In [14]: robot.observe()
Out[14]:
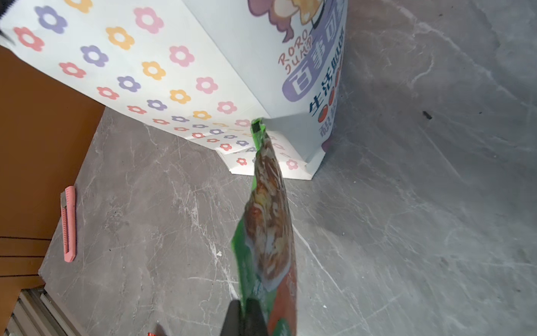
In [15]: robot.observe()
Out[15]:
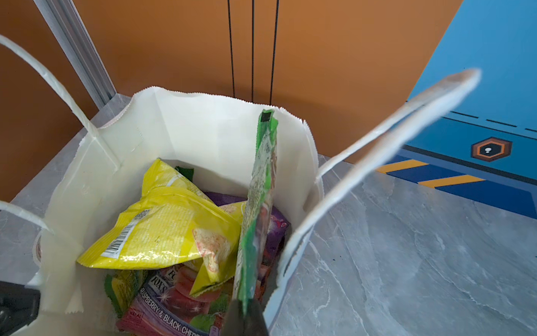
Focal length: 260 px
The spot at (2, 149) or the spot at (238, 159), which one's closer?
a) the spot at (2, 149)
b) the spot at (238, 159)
b)
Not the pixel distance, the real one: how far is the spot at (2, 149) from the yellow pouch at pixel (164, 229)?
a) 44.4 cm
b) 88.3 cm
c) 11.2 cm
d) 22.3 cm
a)
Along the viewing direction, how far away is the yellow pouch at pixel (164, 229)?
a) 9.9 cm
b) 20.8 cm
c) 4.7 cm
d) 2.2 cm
b)
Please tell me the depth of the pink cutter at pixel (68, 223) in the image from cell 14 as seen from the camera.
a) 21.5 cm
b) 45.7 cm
b)
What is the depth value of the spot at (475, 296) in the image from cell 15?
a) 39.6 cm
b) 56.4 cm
a)
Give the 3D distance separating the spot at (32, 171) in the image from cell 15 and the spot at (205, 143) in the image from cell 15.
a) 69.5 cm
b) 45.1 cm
b)
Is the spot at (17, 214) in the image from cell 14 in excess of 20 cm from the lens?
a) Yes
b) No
a)
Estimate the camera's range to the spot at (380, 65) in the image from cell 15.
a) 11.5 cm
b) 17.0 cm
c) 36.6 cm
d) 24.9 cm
c)
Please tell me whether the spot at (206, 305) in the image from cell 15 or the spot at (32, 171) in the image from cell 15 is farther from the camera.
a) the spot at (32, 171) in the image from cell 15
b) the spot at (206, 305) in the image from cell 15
a)
